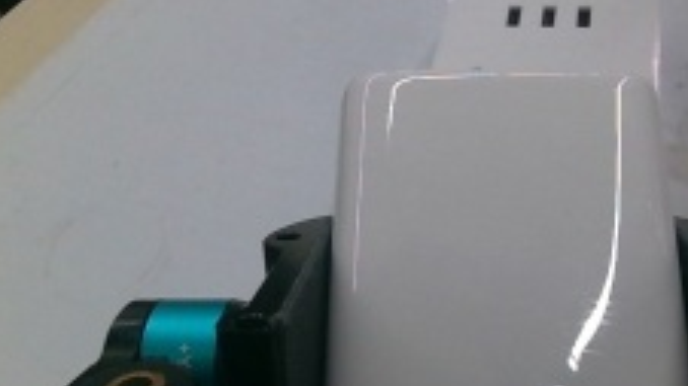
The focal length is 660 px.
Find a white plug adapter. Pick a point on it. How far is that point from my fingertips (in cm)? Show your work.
Where the fingertips would meet: at (495, 305), depth ≈ 11.4 cm
White plug adapter: at (506, 314), depth ≈ 9.0 cm
Ahead = object depth − fingertip depth = 9.0 − 11.4 = -2.4 cm
Right of the fingertips ≈ 0.0 cm
Down from the fingertips ≈ 0.0 cm
Distance = √(ahead² + right² + down²) = √((-2.4)² + 0.0² + 0.0²) = 2.4 cm
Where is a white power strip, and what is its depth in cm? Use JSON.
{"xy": [534, 25], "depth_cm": 26.5}
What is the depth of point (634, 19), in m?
0.26
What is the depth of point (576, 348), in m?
0.09
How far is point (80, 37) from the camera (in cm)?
34.9
